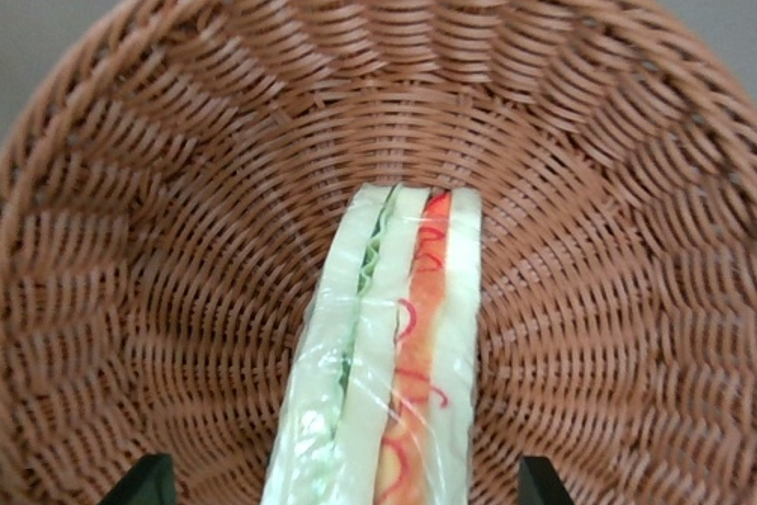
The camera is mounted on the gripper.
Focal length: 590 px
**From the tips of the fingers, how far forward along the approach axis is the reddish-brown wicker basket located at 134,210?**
About 7.8 centimetres, forward only.

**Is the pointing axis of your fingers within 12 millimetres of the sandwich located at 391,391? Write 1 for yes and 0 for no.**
0

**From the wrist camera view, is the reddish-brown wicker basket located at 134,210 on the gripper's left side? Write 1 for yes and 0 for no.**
1

